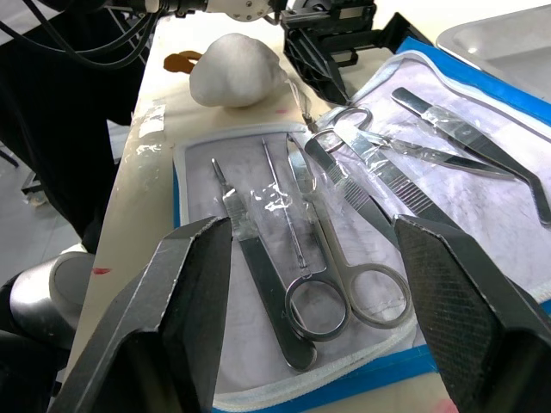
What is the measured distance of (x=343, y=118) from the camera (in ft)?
0.69

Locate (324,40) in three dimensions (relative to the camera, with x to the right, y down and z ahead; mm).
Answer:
(39, -127, 262)

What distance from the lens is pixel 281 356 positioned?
111mm

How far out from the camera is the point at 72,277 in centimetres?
32.5

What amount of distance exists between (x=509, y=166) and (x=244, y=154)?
0.14 m

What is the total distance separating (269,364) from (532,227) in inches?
4.30

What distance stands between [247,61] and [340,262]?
0.564ft

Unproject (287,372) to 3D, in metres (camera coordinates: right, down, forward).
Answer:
(0.004, 0.054, 0.107)

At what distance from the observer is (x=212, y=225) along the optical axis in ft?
0.27

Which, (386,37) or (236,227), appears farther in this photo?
(386,37)

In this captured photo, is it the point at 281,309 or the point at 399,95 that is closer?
the point at 281,309

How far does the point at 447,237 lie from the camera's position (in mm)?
72

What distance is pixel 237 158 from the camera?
0.20 m

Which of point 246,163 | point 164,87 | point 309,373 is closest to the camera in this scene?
point 309,373

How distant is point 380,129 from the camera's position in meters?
0.19

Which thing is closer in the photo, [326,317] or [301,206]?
[326,317]

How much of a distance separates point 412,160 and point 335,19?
0.491ft

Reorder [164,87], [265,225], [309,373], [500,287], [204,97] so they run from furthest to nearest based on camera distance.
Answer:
[164,87] → [204,97] → [265,225] → [309,373] → [500,287]

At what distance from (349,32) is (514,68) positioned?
0.12m

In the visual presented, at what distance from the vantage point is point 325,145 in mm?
193

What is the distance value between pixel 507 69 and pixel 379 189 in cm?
15.8

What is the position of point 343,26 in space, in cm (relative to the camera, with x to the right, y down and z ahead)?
(5.3, -13.8, 26.0)

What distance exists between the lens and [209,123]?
0.25 m
